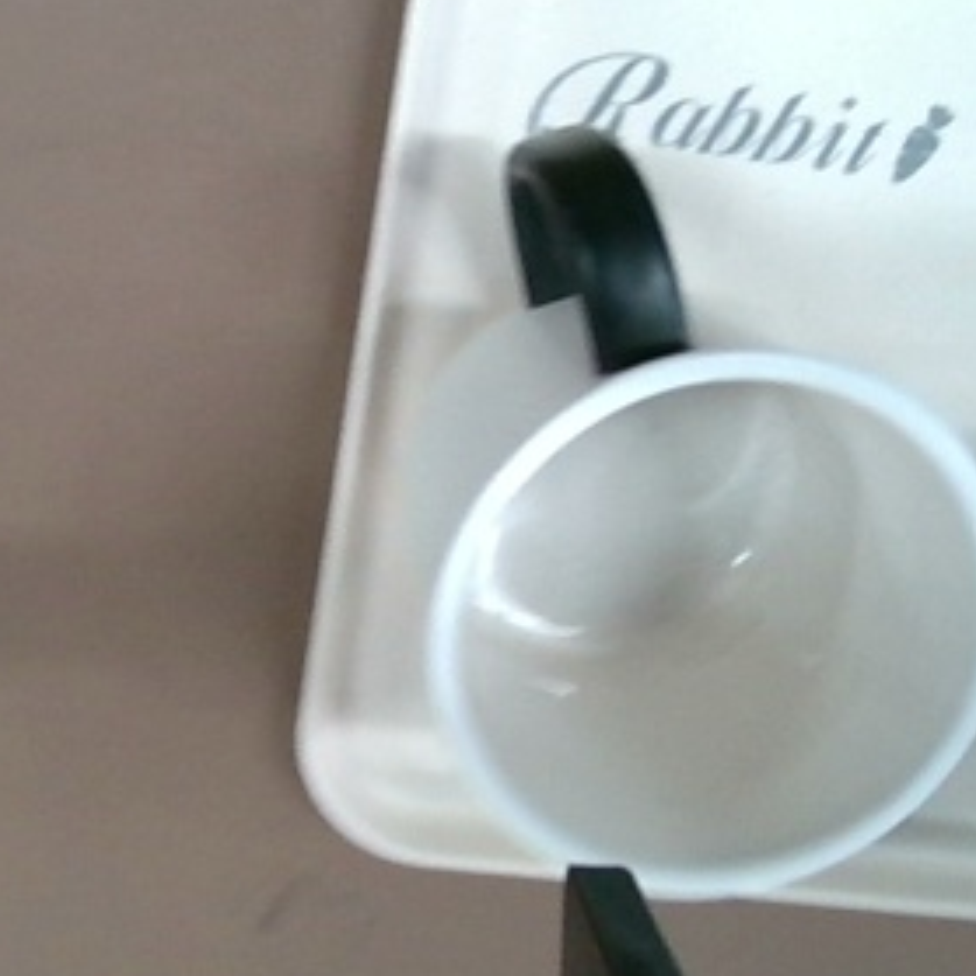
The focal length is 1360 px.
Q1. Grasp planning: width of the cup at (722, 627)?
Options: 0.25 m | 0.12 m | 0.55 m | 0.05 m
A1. 0.12 m

